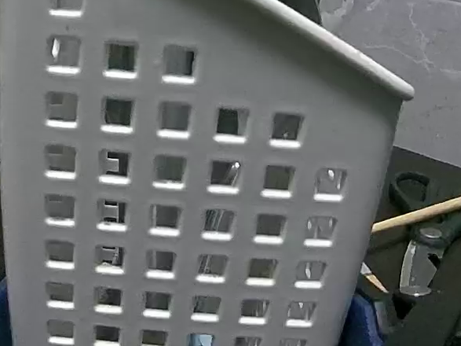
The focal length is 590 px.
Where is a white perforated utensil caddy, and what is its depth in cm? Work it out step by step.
Pixel: (197, 145)
Edges: (0, 147), (391, 143)
Apparent span = sqrt((391 - 0)^2 + (147 - 143)^2) = 391 px
Real span: about 6.5 cm
Depth = focal length * real span / apparent span = 590 * 6.5 / 391 = 9.8 cm
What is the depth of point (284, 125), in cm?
9.4
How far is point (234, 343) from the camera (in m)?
0.11
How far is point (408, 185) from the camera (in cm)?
43.1
